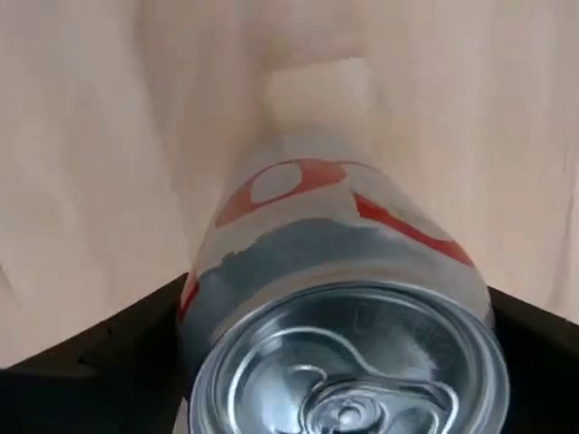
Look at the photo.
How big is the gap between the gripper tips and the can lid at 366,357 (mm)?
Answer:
My estimate: 40 mm.
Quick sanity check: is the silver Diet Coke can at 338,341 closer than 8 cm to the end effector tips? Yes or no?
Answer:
yes
